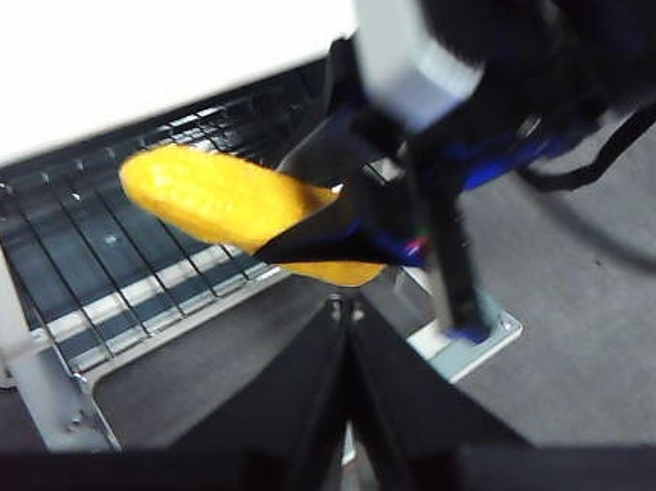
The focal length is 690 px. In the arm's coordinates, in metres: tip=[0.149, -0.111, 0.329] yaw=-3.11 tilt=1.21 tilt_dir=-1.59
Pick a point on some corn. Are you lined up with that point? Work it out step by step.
Corn: pixel (206, 194)
Spot straight below the gripper: below the picture
Offset right in the picture ≈ -0.046 m
Offset up in the picture ≈ 0.125 m
Picture right, in the arm's axes = (cos(yaw), sin(yaw)) = (cos(-3.11), sin(-3.11)) = (-1.000, -0.032)
Picture up, in the arm's axes = (-sin(yaw), cos(yaw)) = (0.032, -1.000)
Move = offset right × picture right + offset up × picture up = -0.046 × (-1.000, -0.032) + 0.125 × (0.032, -1.000) = (0.050, -0.124) m
New position = tip + move = (0.149, -0.111) + (0.050, -0.124) = (0.199, -0.235) m
Length of the move = √(0.050² + (-0.124)²) = 0.134 m
Lined up (within 0.02 m)? 0.134 ≥ 0.02, so no
